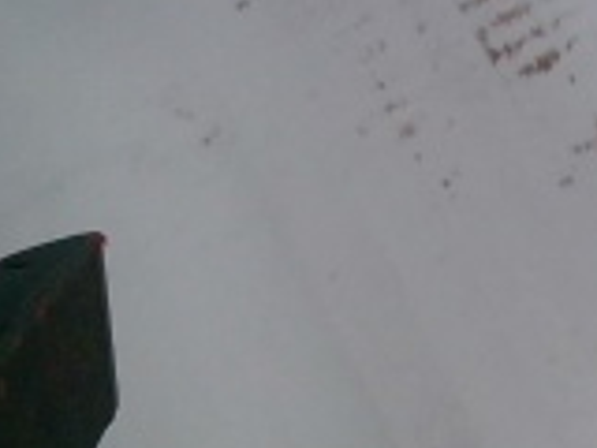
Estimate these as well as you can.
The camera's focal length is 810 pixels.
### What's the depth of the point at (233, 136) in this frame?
About 28.3 cm.

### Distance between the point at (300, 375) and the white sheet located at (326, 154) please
About 7.5 cm.

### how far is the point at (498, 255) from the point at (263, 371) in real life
About 8.6 cm.

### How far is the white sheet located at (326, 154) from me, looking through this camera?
About 28.0 cm.

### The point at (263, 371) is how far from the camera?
About 26.4 cm.

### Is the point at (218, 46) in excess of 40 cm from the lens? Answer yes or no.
No.

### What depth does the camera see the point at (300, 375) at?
About 26.3 cm.

